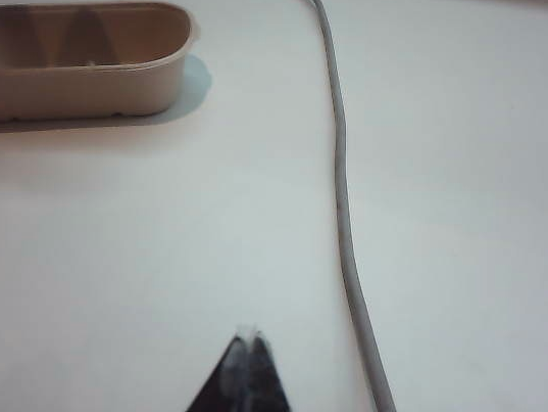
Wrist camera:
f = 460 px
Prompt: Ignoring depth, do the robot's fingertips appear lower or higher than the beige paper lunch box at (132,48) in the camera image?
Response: lower

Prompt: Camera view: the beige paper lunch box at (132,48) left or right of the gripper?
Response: left

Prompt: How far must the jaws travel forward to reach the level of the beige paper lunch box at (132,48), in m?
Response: 0.313

